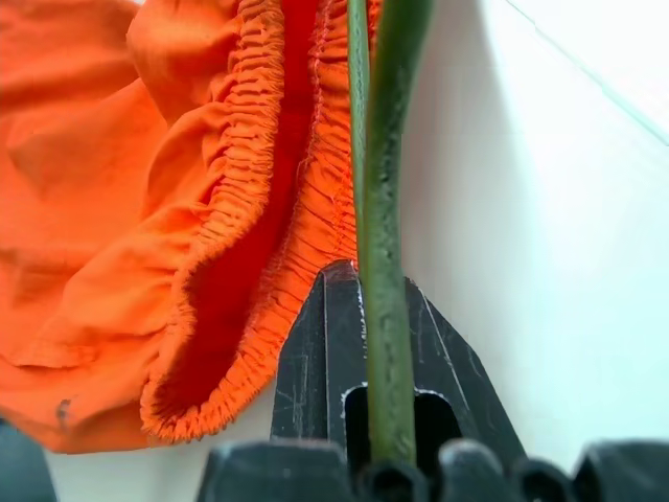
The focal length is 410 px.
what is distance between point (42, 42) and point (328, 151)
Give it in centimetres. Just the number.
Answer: 18.8
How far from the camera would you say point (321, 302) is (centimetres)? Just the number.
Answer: 7.3
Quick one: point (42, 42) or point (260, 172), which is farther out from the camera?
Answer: point (42, 42)
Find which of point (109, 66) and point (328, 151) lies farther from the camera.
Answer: point (109, 66)
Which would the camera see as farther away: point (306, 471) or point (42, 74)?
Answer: point (42, 74)
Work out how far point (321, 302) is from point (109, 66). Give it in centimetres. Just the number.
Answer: 18.1
